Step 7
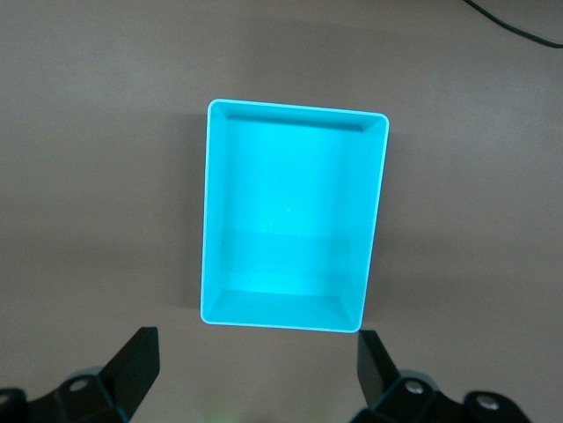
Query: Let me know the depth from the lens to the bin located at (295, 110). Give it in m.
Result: 0.430
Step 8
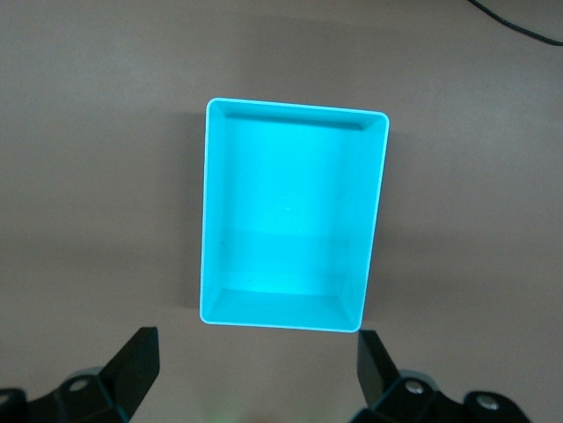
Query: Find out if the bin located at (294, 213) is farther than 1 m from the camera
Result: Nope
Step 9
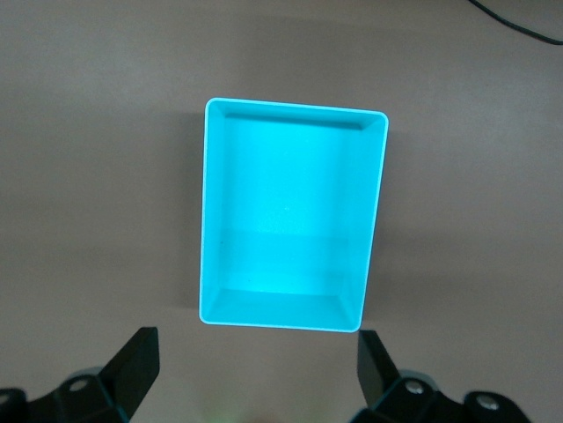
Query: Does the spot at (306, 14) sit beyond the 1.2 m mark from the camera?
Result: Nope
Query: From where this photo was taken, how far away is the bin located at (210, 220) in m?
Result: 0.503
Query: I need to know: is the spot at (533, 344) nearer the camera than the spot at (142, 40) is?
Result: Nope
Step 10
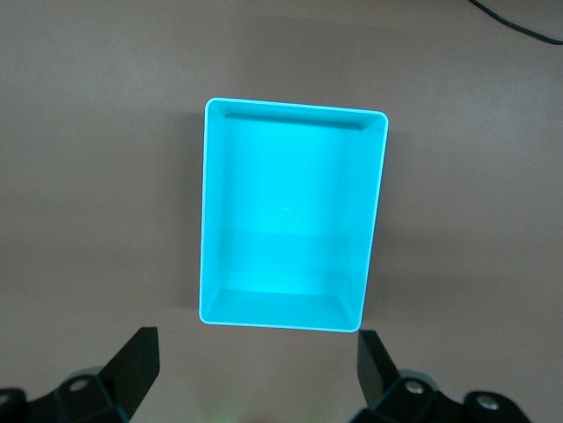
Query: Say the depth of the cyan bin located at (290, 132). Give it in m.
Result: 0.545
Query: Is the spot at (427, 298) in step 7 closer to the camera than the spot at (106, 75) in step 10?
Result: Nope
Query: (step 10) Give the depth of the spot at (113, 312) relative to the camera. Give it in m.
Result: 0.604
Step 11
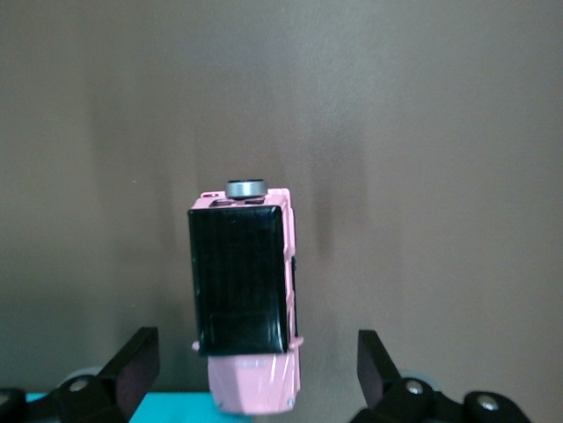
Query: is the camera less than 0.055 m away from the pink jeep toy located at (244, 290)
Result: Nope
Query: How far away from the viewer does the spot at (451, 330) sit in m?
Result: 0.207
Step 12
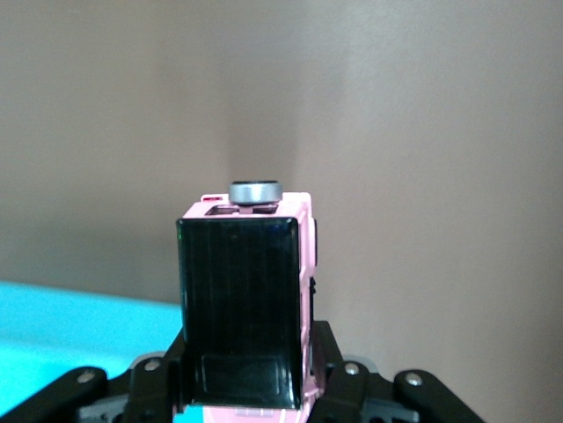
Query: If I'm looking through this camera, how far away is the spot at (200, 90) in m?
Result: 0.266
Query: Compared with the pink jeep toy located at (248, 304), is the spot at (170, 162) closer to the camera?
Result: Nope
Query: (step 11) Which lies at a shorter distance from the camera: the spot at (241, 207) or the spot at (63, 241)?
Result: spot at (241, 207)
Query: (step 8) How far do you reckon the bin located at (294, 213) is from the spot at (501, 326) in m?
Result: 0.437
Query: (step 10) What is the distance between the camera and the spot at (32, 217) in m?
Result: 0.568
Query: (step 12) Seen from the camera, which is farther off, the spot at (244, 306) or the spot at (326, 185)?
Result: spot at (326, 185)
